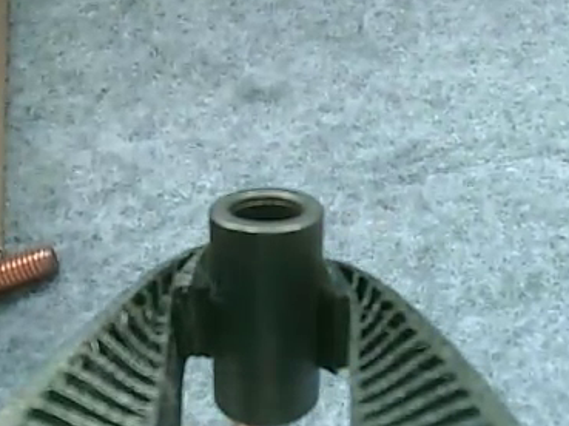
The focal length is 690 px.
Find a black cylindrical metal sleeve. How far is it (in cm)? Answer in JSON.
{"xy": [265, 267], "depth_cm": 10.8}
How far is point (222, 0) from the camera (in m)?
0.252
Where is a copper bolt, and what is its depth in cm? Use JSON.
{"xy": [19, 269], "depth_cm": 19.6}
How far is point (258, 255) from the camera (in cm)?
10.7
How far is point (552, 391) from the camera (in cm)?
17.6
